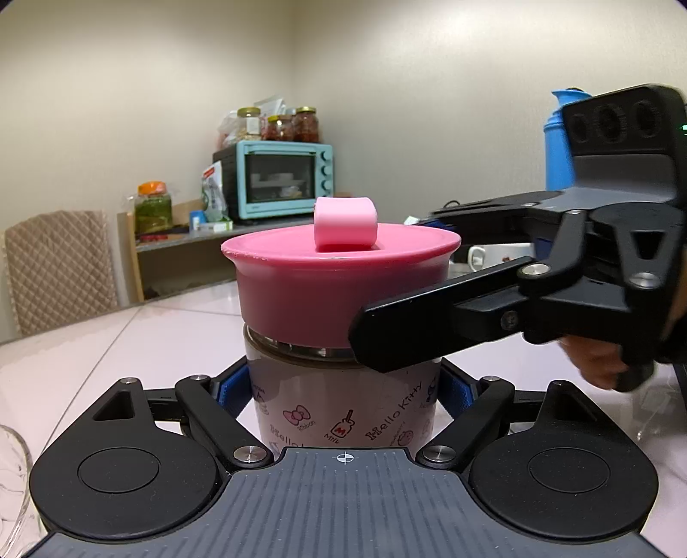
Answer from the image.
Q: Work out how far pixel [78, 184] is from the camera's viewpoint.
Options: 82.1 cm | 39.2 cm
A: 82.1 cm
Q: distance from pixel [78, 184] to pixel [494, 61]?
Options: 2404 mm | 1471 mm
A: 1471 mm
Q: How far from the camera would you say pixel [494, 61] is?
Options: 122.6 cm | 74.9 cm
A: 74.9 cm
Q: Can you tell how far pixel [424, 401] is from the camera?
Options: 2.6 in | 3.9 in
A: 3.9 in
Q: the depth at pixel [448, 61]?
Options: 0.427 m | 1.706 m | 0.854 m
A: 0.854 m
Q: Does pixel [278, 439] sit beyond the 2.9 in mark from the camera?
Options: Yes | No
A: Yes
